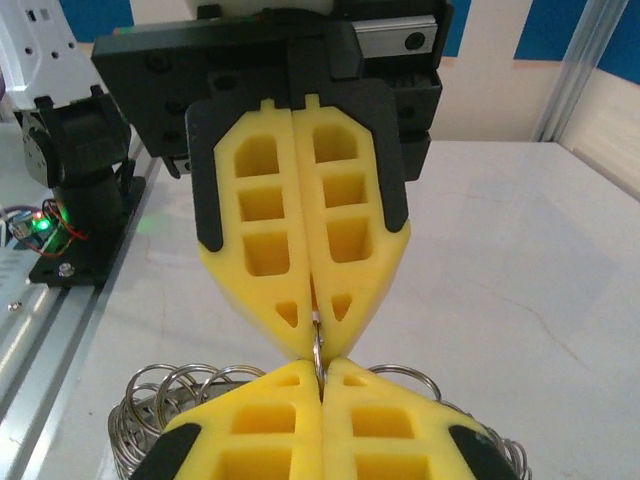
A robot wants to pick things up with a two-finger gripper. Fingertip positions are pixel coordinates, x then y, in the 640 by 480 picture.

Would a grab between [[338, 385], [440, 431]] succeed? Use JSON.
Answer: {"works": false, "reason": "misses"}

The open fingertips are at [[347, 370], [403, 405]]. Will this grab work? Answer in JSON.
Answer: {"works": false, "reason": "slips"}

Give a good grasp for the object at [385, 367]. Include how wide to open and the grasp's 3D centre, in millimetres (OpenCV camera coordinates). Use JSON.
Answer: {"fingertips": [[367, 357], [420, 417]], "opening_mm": 61, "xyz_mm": [58, 113, 305]}

